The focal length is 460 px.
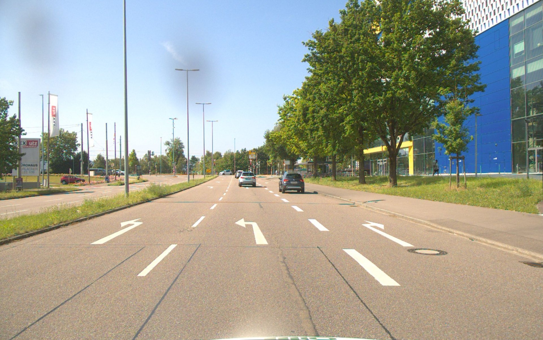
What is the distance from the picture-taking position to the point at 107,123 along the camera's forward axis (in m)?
79.6

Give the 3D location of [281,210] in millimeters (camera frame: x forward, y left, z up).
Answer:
(17906, -205, -1596)

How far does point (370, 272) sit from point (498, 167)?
47.5 meters

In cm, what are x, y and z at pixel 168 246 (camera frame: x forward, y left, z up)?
(920, 215, -153)

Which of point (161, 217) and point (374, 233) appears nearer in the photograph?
point (374, 233)

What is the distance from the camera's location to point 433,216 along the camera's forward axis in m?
14.8

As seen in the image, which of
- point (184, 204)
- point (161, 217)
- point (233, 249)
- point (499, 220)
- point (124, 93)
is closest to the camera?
point (233, 249)

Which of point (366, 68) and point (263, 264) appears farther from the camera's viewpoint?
point (366, 68)

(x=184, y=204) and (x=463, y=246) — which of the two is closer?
(x=463, y=246)

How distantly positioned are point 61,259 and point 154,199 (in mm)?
16480

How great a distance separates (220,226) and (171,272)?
5.73 metres

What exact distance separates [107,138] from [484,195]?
2803 inches

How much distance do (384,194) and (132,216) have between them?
16.0m

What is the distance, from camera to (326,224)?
13.5 m

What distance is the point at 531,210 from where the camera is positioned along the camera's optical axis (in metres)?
14.7

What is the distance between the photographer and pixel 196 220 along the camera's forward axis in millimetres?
14079

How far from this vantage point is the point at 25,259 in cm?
775

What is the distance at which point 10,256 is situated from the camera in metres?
8.05

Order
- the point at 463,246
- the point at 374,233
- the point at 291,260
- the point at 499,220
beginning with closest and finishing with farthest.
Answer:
the point at 291,260, the point at 463,246, the point at 374,233, the point at 499,220

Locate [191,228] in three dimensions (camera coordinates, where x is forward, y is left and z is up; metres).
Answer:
(12.03, 2.22, -1.53)

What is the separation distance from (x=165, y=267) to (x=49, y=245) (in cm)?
359

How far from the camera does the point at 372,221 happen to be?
1440cm

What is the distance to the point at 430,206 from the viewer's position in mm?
18185
